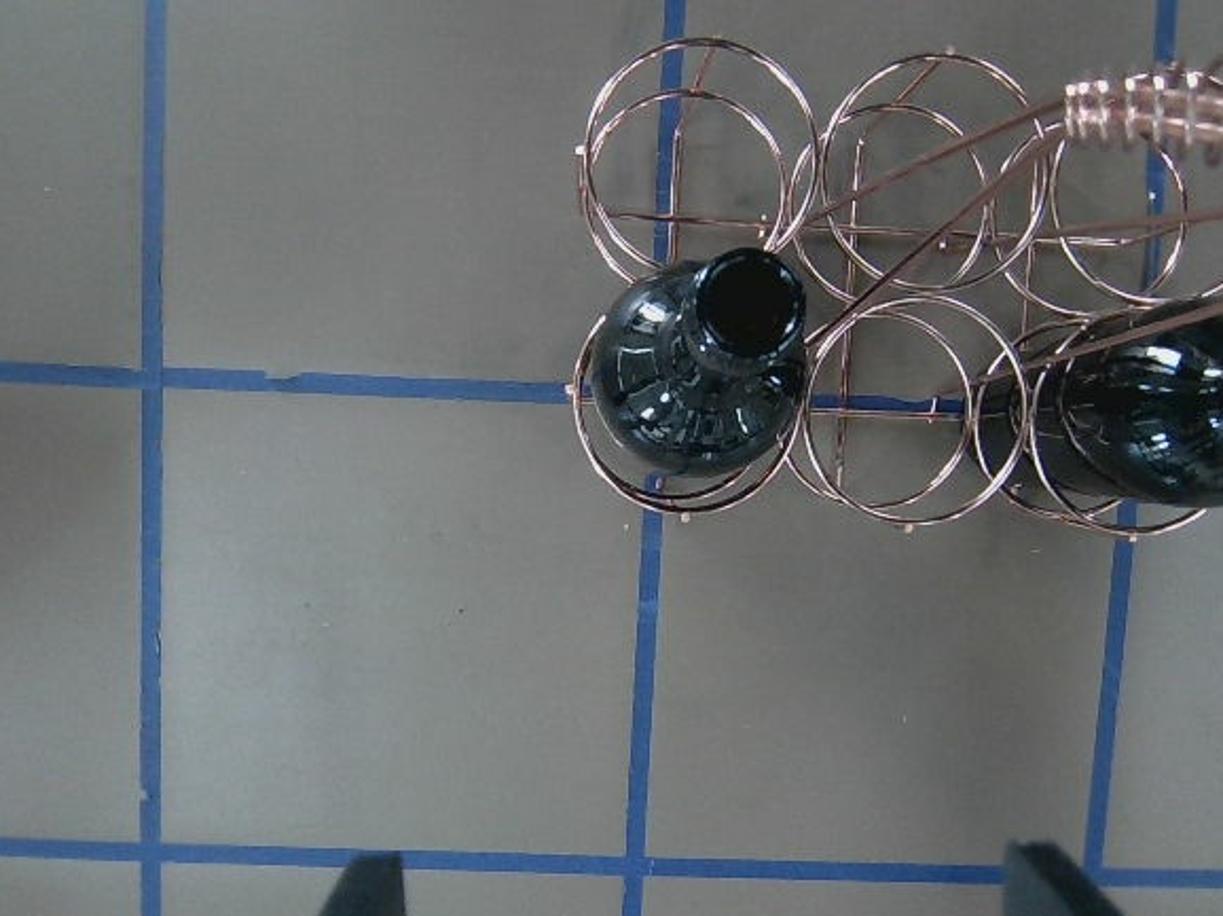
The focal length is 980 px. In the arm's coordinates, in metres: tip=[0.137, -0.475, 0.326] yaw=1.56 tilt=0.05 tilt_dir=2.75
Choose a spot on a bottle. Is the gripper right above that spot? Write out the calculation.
Bottle: pixel (697, 411)
Where the gripper would land: (638, 596)
Gap right in the image: about 0.014 m
Gap up in the image: about 0.082 m
Image right, in the arm's axes = (cos(yaw), sin(yaw)) = (cos(1.56), sin(1.56)) = (0.011, 1.000)
Image up, in the arm's axes = (-sin(yaw), cos(yaw)) = (-1.000, 0.011)
Move = gap right * image right + gap up * image up = 0.014 * (0.011, 1.000) + 0.082 * (-1.000, 0.011) = (-0.082, 0.015) m
Goal = tip + move = (0.137, -0.475) + (-0.082, 0.015) = (0.055, -0.460) m
Distance to move = sqrt((-0.082)^2 + 0.015^2) = 0.083 m
Lined up (within 0.02 m)? 0.083 >= 0.02, so no
